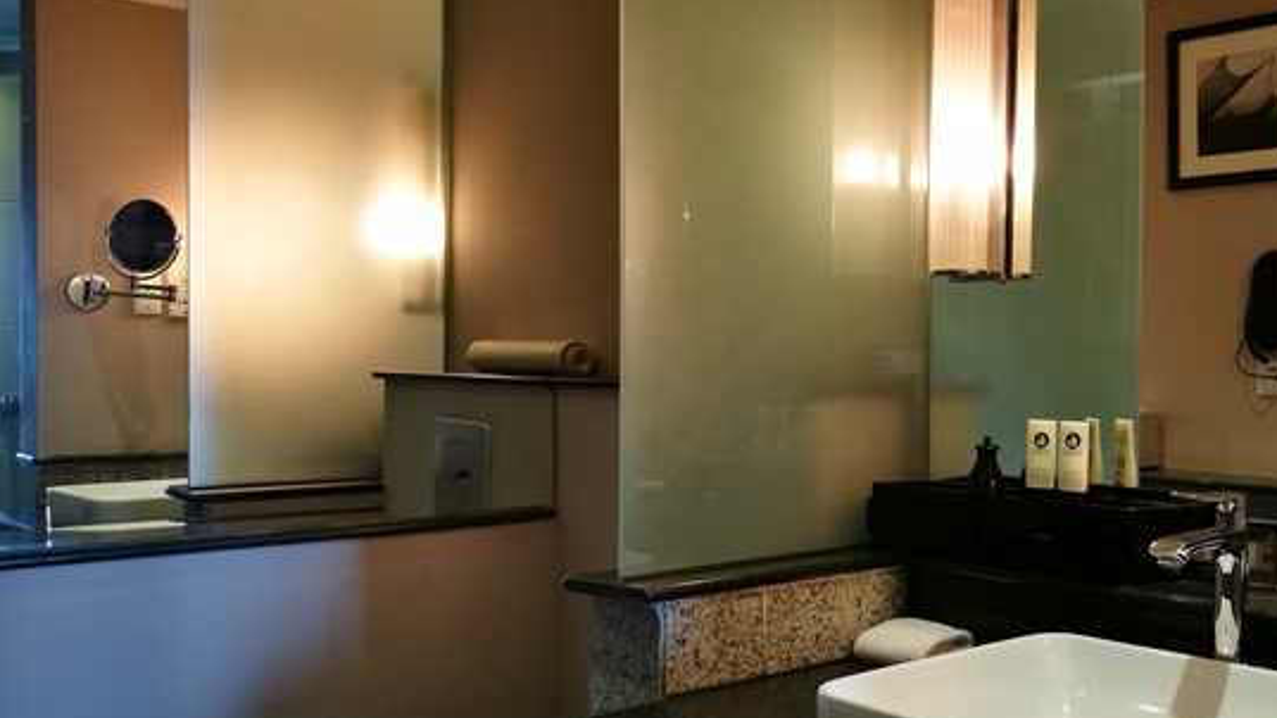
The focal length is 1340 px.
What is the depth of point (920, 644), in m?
1.80
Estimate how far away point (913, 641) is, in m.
1.80
